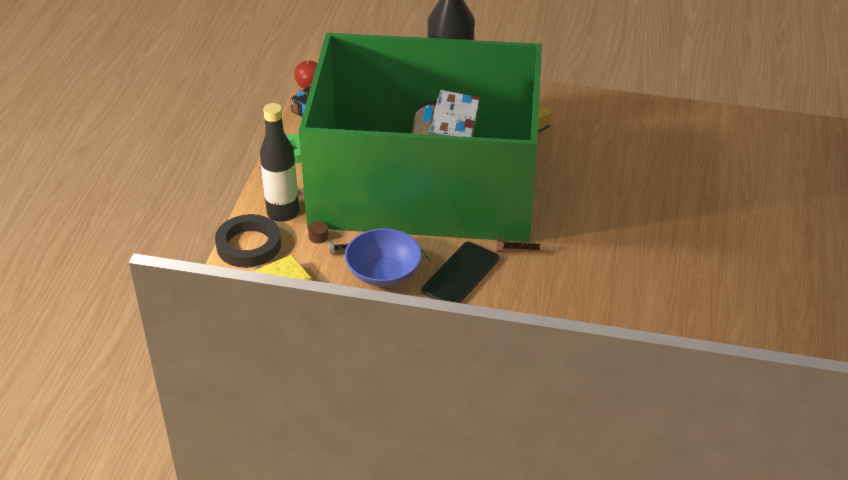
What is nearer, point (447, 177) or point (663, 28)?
point (447, 177)

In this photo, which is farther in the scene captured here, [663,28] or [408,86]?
[663,28]

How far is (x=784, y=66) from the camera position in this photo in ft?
12.193

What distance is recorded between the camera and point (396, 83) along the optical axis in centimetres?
235.8

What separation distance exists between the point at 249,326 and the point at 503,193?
1.690 feet

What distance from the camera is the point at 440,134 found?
2.137 metres

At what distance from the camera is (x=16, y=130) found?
11.457 ft

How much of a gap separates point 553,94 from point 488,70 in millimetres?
261

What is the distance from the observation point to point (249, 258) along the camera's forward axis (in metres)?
2.145

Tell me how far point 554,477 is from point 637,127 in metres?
0.793

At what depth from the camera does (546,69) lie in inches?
145.96

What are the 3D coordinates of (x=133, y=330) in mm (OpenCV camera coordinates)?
(-682, 213, 2921)

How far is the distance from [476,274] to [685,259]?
14.55 inches

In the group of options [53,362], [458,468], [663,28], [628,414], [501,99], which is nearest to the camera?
[628,414]

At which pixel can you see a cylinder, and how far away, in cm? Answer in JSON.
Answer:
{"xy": [318, 232], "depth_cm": 219.3}

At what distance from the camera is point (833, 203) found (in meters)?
2.282

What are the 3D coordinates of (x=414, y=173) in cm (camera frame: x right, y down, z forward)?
(-1.6, -11.4, 212.5)

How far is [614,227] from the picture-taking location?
2.235 metres

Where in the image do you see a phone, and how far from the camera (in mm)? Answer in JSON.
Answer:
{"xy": [460, 273], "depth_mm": 2136}
